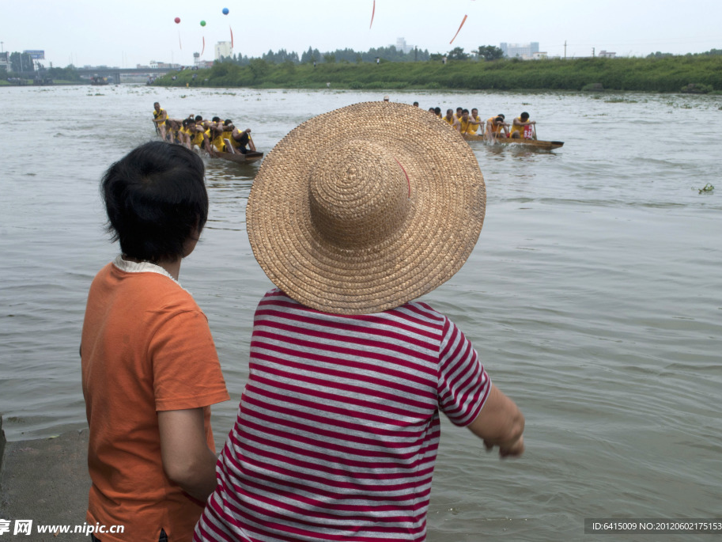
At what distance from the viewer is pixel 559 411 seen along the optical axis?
445cm

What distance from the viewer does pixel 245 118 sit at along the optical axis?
3282 cm

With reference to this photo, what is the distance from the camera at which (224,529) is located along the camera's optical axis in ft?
4.76

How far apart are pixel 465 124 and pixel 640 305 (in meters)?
15.1

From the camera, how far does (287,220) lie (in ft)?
5.03

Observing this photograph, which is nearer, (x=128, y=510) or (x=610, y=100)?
(x=128, y=510)

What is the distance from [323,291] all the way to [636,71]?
5578 centimetres

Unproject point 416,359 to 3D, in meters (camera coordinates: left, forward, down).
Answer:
(-0.10, 1.30, 0.16)

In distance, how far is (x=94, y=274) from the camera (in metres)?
7.08

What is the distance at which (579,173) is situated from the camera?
14.9 metres

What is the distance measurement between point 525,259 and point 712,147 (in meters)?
13.3

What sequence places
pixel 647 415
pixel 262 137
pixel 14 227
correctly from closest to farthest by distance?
pixel 647 415 < pixel 14 227 < pixel 262 137

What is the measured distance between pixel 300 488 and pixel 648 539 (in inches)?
101

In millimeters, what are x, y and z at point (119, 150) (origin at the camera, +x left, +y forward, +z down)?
(6795, 19621, -3376)

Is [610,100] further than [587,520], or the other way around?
[610,100]

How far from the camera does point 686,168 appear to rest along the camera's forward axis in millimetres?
15277

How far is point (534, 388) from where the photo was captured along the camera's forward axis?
4.75 meters

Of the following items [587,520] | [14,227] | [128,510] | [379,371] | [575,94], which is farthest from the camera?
[575,94]

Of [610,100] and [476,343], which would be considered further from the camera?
[610,100]

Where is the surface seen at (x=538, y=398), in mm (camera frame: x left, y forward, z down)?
(-1173, 4623, 843)

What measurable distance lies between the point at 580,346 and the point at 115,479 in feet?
14.4

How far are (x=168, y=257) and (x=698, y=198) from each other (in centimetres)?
1207

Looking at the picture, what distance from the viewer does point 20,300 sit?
21.0 feet
